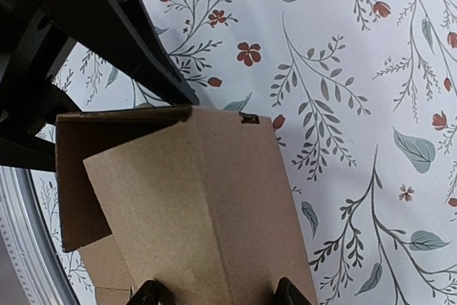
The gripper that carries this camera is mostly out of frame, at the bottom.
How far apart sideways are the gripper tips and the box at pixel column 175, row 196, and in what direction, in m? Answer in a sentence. To be in line with the box at pixel column 175, row 196, the fingertips should slide 0.012 m to the left.
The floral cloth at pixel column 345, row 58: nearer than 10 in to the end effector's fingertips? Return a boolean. true
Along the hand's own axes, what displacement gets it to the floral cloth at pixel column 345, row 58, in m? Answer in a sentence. Using the gripper's own axes, the move from the fingertips to the floral cloth at pixel column 345, row 58 is 0.078 m to the right, 0.084 m up and 0.085 m forward.
